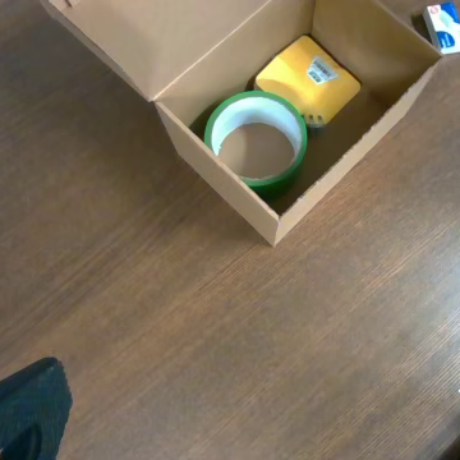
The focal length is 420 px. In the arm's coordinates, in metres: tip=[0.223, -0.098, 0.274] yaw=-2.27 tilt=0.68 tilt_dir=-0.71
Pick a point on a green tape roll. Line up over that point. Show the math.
Green tape roll: at (251, 107)
Where the gripper would land: (269, 339)
Gap right in the image ≈ -0.022 m
Gap up in the image ≈ 0.209 m
Image right, in the arm's axes = (cos(yaw), sin(yaw)) = (cos(-2.27), sin(-2.27)) = (-0.644, -0.765)
Image up, in the arm's axes = (-sin(yaw), cos(yaw)) = (0.765, -0.644)
Move = gap right × image right + gap up × image up = -0.022 × (-0.644, -0.765) + 0.209 × (0.765, -0.644) = (0.174, -0.118) m
New position = tip + move = (0.223, -0.098) + (0.174, -0.118) = (0.397, -0.216) m
Distance to move = √(0.174² + (-0.118)²) = 0.210 m
Lined up already (within 0.02 m)? 0.210 ≥ 0.02, so no
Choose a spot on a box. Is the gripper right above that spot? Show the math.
Box: at (188, 49)
Where the gripper would land: (269, 339)
Gap right in the image ≈ -0.068 m
Gap up in the image ≈ 0.222 m
Image right, in the arm's axes = (cos(yaw), sin(yaw)) = (cos(-2.27), sin(-2.27)) = (-0.644, -0.765)
Image up, in the arm's axes = (-sin(yaw), cos(yaw)) = (0.765, -0.644)
Move = gap right × image right + gap up × image up = -0.068 × (-0.644, -0.765) + 0.222 × (0.765, -0.644) = (0.214, -0.091) m
New position = tip + move = (0.223, -0.098) + (0.214, -0.091) = (0.437, -0.189) m
Distance to move = √(0.214² + (-0.091)²) = 0.233 m
Lined up (within 0.02 m)? 0.233 ≥ 0.02, so no
